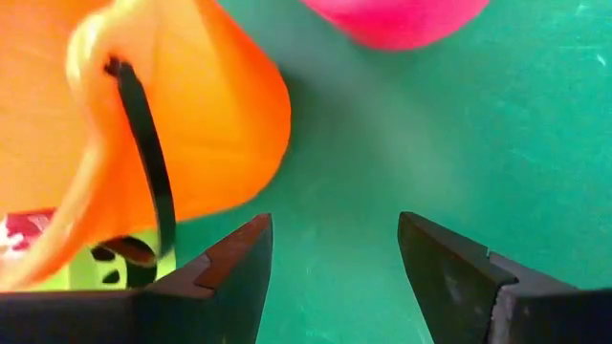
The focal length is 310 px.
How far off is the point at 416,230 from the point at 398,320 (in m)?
0.104

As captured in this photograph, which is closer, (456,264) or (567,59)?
(456,264)

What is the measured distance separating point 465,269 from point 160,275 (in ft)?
0.748

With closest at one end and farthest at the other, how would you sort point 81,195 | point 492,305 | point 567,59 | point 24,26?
point 492,305, point 81,195, point 567,59, point 24,26

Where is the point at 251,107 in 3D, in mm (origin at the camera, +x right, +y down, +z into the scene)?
(-30, -32, 152)

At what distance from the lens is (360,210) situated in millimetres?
186

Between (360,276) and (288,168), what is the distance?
0.084 metres

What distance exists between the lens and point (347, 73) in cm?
19.7

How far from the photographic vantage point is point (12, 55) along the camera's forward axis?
0.555ft

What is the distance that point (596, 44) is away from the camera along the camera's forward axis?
0.140 m

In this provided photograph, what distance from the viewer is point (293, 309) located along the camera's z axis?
20.2cm

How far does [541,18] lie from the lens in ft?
0.495

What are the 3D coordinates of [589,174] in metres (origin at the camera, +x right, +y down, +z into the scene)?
(0.124, 0.001, 0.137)

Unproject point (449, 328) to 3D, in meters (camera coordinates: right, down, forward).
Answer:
(0.034, 0.038, 0.075)

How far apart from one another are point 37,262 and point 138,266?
126mm

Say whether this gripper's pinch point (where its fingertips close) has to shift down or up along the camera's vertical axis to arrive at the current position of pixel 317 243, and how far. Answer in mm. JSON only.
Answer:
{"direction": "down", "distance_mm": 26}

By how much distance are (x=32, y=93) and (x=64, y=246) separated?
0.441 feet

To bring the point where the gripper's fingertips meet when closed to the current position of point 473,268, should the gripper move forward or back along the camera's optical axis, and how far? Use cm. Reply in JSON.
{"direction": "back", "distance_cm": 4.3}

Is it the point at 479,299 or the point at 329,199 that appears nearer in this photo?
the point at 479,299

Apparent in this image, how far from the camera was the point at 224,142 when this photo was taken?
13.9cm

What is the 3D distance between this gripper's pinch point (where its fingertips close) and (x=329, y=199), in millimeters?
87

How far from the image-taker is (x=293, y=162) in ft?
0.692

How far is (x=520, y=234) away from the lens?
0.148 metres

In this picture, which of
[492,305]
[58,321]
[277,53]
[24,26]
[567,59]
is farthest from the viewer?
[277,53]

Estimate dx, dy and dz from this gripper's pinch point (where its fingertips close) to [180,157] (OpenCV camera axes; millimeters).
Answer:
(-62, -25, 11)

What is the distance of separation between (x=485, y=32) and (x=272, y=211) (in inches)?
6.52

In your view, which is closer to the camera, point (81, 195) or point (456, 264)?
point (456, 264)
